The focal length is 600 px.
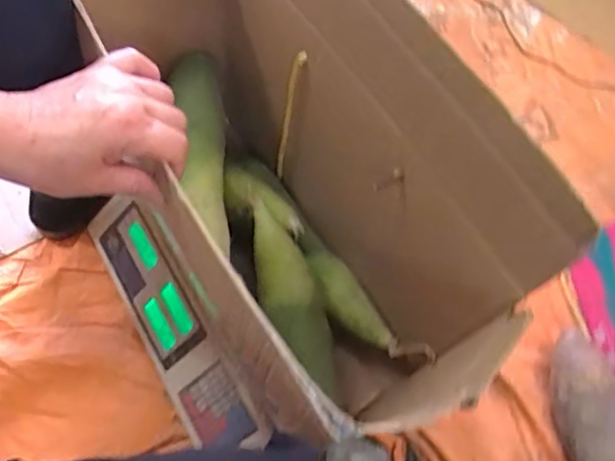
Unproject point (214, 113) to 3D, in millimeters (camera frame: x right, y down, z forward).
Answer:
(-87, -110, 543)

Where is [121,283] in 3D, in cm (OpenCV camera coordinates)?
(-21.8, 6.1, 69.3)

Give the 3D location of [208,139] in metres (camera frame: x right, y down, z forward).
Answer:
(-0.090, -0.082, 0.526)

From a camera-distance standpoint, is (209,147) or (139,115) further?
(209,147)

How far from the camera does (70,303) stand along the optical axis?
0.682m

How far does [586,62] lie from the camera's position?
94.9 cm

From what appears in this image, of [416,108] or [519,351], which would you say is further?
[519,351]

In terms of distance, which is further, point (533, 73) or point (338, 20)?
point (533, 73)

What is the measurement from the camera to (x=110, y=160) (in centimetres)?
34.9

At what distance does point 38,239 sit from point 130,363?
0.198 meters

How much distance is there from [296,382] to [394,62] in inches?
7.55

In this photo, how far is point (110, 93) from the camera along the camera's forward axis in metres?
0.341

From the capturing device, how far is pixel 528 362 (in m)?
0.724

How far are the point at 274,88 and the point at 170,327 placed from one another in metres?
0.293

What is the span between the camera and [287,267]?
52.9cm

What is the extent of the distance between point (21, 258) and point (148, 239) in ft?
0.557

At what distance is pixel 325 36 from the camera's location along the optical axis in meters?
0.414

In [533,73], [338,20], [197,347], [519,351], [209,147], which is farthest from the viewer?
[533,73]

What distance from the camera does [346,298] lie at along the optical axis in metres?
0.566

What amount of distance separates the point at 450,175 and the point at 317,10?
149 millimetres

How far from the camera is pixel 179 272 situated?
63.9 cm

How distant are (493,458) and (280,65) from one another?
18.23 inches

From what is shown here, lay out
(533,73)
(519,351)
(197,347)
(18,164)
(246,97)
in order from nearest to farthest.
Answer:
1. (18,164)
2. (246,97)
3. (197,347)
4. (519,351)
5. (533,73)
